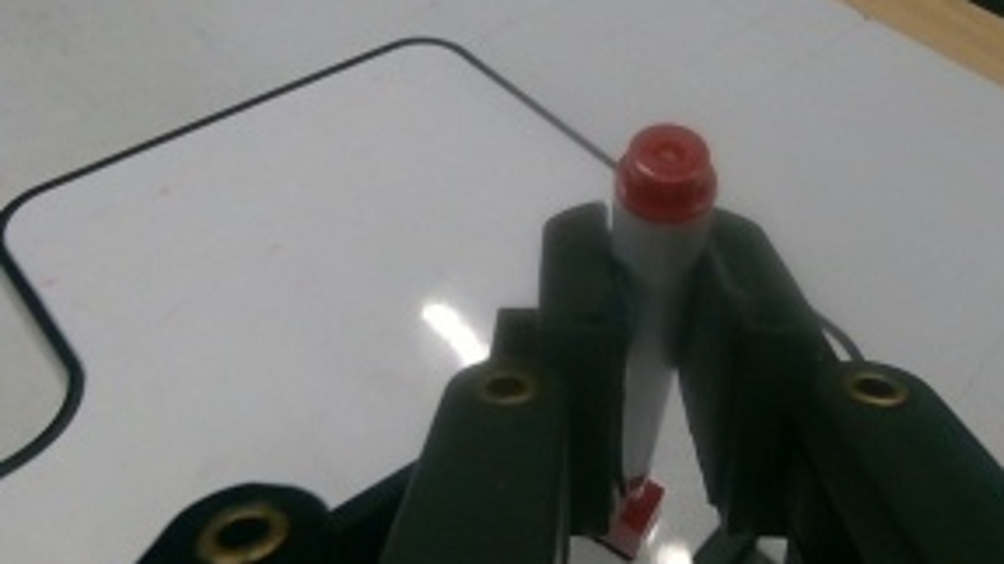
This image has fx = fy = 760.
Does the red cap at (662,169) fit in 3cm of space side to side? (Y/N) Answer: Y
